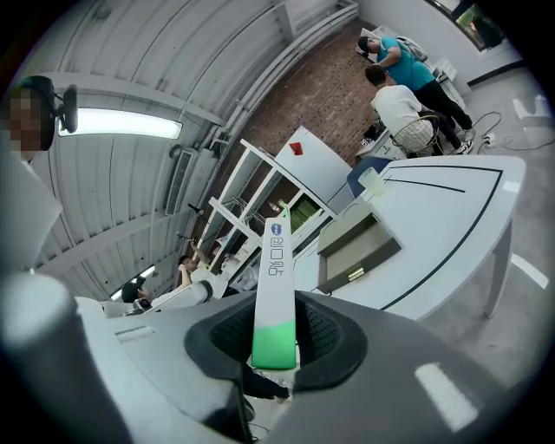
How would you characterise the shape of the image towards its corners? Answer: Dark, with strong fisheye distortion.
Which is farther away in this picture, pixel x=231, y=209 or pixel x=304, y=158? Answer: pixel x=231, y=209
what depth is pixel x=219, y=189 at
Answer in cm. Answer: 253
Nearer to camera: the open box at x=355, y=247, or pixel x=318, y=170? Answer: open box at x=355, y=247
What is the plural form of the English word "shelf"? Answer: The plural form of "shelf" is "shelves".
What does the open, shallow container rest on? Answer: The open, shallow container rests on the white table.
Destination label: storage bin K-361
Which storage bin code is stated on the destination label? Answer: The destination label states storage bin K-361.
Looking from the camera, how much further away is pixel x=210, y=124 than pixel x=362, y=121 in cm? Answer: 24
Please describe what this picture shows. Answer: A gripper holds a slim white and green box above a white table in a workshop-like room with a brick wall, shelving and several people in the background.
